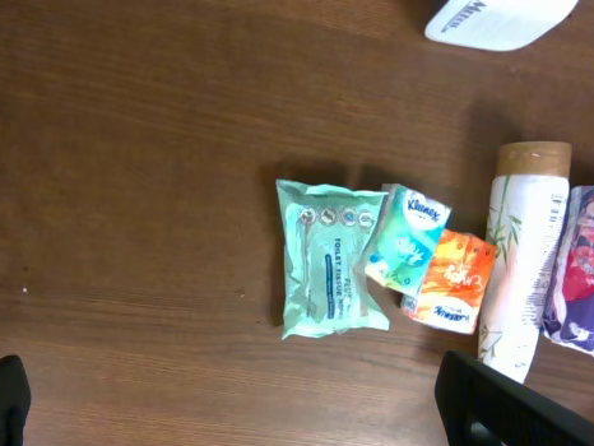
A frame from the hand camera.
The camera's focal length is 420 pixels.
<question>left or right for the orange packet at 445,307
(a) right (b) left</question>
<answer>a</answer>
<question>How far are you from the pale green packet at 329,212? Measure from the fingertips.
(a) 44.3 centimetres (b) 86.3 centimetres (c) 22.7 centimetres</question>
<answer>c</answer>
<question>Which side would I find the tan cap at 528,158 on relative to my fingers, left or right?
(a) left (b) right</question>
<answer>b</answer>
<question>After a 10 centimetres push forward along its pointing axis, is the end effector still shy of the orange packet at 445,307?
(a) Yes (b) No</question>
<answer>a</answer>
<question>lateral offset of the small teal tissue packet at 405,237 from the gripper fingers?
(a) 12.9 centimetres to the right (b) 12.9 centimetres to the left</question>
<answer>a</answer>
